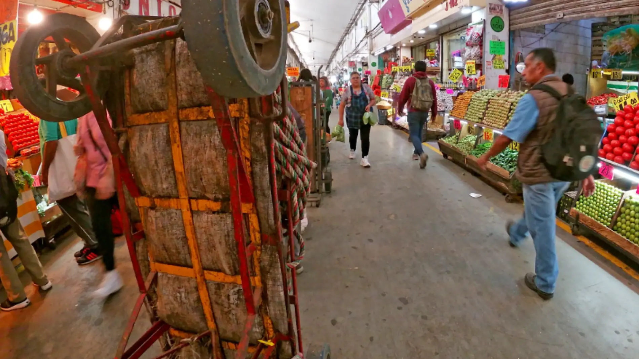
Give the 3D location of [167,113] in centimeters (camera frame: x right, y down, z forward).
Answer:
(-65, -28, 158)

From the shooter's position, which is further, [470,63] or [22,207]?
[470,63]

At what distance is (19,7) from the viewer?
4758mm

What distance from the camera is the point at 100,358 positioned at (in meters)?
2.53

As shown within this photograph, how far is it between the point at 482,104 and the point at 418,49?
9075 mm

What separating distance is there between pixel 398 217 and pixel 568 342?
94.7 inches

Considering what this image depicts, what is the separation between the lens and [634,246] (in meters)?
3.22

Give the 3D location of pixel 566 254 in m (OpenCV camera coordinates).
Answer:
(2.39, 0.73, 3.58)

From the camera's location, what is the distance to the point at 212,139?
5.06ft

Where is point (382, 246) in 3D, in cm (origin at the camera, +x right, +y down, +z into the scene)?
(67, 71, 393)

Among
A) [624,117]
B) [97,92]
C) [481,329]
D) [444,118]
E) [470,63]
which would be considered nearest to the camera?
[97,92]

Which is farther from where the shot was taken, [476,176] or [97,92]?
[476,176]

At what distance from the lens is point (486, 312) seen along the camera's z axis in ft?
9.22

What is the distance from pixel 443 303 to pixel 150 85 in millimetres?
2577

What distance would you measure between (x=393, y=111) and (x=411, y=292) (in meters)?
10.4

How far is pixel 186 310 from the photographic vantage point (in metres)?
1.83

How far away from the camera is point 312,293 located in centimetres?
315

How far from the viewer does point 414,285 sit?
3195 mm

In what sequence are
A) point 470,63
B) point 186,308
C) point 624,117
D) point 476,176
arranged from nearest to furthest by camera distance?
point 186,308
point 624,117
point 476,176
point 470,63

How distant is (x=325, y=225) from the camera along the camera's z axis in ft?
14.9

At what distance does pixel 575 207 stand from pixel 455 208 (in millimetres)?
1307

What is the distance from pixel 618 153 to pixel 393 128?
905 cm

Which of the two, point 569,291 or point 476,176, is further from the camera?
point 476,176
